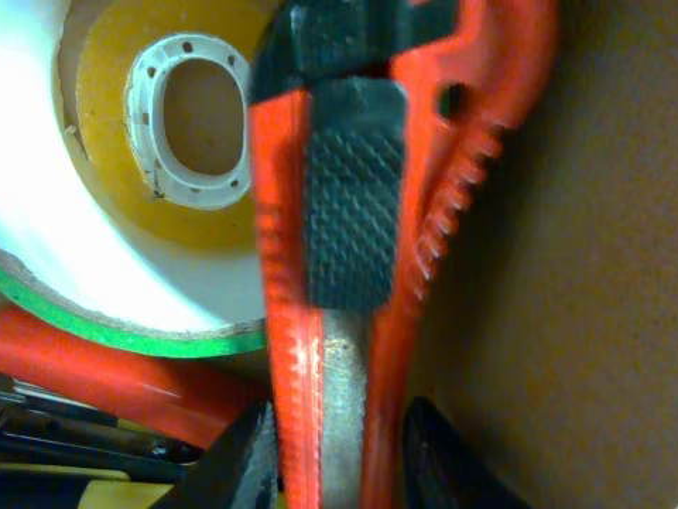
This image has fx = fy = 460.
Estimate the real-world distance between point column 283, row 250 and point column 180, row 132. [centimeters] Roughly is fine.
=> ~7cm
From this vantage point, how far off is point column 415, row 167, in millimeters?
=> ~61mm
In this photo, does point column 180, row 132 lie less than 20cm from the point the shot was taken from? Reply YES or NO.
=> YES
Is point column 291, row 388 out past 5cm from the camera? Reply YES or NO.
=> YES
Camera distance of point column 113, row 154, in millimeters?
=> ~112mm
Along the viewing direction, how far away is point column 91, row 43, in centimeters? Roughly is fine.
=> ~10cm
